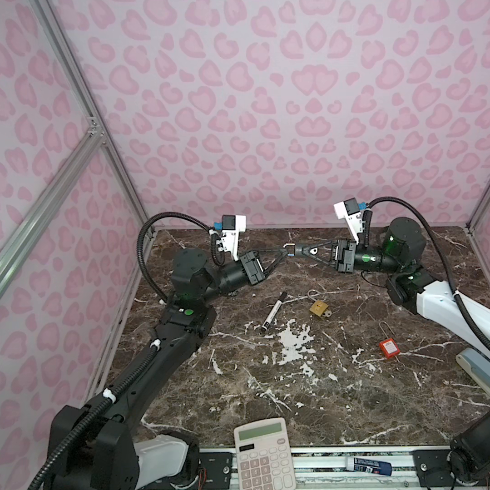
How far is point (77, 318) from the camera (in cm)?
89.4
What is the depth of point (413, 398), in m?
0.85
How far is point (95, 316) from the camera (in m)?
0.96
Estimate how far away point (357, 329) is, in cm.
96.9
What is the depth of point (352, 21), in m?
0.80
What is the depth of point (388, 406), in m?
0.84
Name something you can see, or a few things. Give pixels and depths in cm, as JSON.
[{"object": "brass padlock", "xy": [319, 307], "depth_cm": 100.1}, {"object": "blue and white glue stick", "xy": [363, 465], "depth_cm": 73.3}, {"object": "white desk calculator", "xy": [264, 468], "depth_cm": 73.3}, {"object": "red padlock", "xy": [389, 347], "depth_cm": 91.9}]
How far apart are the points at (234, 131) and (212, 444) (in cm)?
82.5
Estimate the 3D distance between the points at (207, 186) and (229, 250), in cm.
54.0
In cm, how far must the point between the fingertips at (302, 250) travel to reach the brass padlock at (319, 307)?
35.0
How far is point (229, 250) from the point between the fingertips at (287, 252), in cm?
11.7
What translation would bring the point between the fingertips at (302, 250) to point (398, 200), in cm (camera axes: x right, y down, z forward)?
20.2, -10.5, 1.7
